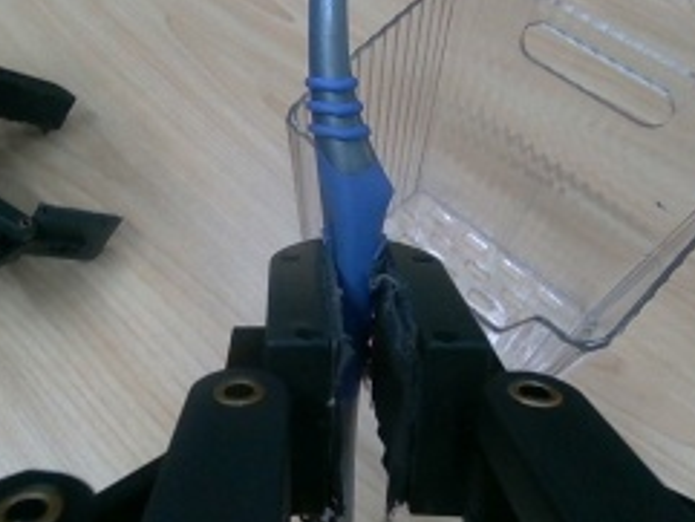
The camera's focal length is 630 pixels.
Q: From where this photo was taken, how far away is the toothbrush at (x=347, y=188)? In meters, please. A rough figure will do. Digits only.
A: 0.10
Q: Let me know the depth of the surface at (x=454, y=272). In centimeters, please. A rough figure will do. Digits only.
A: 29
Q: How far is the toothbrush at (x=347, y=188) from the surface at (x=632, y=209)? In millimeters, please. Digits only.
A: 172
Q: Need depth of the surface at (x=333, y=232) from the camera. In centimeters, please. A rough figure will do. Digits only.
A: 10
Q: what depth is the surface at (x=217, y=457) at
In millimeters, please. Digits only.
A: 60
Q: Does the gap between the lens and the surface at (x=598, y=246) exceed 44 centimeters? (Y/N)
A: N.
